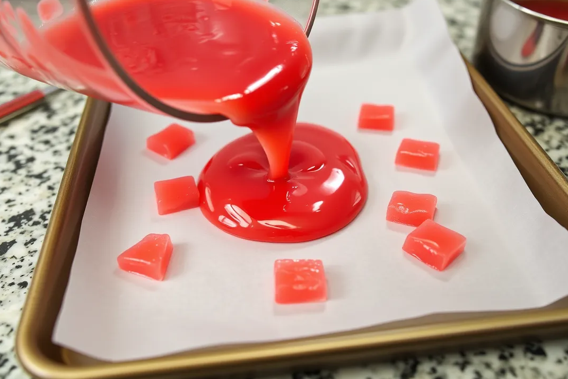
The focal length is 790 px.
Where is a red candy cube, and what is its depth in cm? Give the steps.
Pixel: (435, 244)
Opposite edges: (404, 241), (463, 248)
Size in pixels = √((463 − 404)² + (248 − 241)²) = 59 px
Physical size ≈ 2.9 cm
Depth = focal length × physical size / size in pixels = 790 × 2.9 / 59 = 38.8 cm
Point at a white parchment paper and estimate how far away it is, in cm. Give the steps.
Pixel: (352, 255)
Opposite edges: (69, 282), (512, 164)
Size in pixels = √((512 − 69)² + (282 − 164)²) = 458 px
Physical size ≈ 23.1 cm
Depth = focal length × physical size / size in pixels = 790 × 23.1 / 458 = 39.8 cm
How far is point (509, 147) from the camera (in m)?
0.431
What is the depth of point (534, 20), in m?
0.450
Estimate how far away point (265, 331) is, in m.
0.353
